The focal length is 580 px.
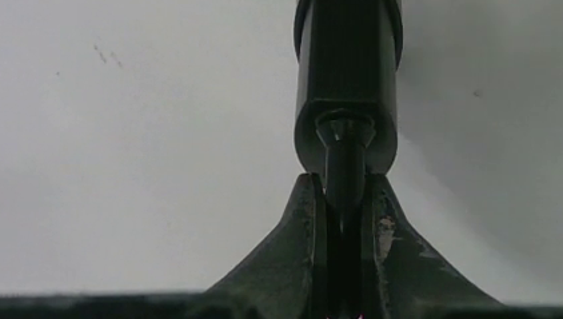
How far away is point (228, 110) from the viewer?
0.25 metres

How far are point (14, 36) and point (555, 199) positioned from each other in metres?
0.35

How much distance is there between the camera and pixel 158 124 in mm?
292

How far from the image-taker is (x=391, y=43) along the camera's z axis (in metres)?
0.13

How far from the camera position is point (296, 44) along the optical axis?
0.14 m

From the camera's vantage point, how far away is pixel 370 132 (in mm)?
124

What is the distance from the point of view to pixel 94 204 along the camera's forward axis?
1.177 ft

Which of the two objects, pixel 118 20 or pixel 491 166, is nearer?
pixel 491 166

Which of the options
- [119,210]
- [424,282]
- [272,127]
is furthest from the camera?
[119,210]

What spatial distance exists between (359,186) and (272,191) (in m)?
0.12

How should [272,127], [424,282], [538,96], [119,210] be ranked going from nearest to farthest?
[424,282], [538,96], [272,127], [119,210]

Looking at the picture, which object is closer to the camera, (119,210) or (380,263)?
(380,263)

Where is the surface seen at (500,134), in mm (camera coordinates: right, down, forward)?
(65, -7, 163)

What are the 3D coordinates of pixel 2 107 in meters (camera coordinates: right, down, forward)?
(-0.194, -0.038, 0.431)

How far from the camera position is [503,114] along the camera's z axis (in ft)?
0.53

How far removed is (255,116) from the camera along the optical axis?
9.43 inches

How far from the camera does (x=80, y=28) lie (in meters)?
0.33

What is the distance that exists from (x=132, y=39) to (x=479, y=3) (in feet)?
0.61

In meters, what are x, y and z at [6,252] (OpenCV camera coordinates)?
(-0.211, 0.071, 0.484)

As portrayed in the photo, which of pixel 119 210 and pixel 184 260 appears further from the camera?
pixel 119 210

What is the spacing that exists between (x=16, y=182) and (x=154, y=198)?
176 mm

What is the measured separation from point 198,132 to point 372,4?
0.501 feet

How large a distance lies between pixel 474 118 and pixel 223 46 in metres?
0.12
